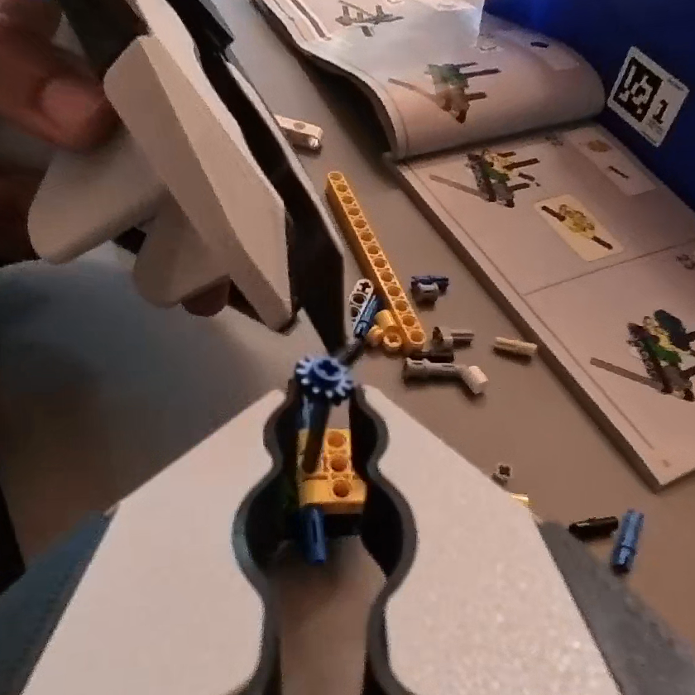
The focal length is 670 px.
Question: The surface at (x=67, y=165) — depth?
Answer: 17.1 cm

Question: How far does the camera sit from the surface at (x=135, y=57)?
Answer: 14.7 cm

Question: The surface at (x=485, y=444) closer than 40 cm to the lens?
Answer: Yes

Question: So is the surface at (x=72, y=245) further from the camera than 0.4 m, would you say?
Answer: No

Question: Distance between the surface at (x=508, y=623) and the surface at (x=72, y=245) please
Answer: 13.5 cm

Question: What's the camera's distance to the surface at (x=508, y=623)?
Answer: 7.5 cm

